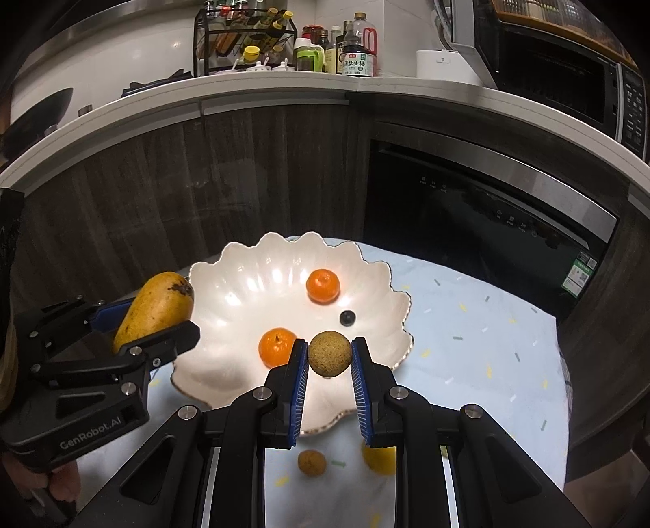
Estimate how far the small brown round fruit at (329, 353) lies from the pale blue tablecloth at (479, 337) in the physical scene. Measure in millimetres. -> 294 millimetres
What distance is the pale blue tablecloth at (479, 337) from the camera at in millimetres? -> 301 millimetres
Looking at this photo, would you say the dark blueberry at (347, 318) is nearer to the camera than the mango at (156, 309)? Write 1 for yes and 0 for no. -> 0
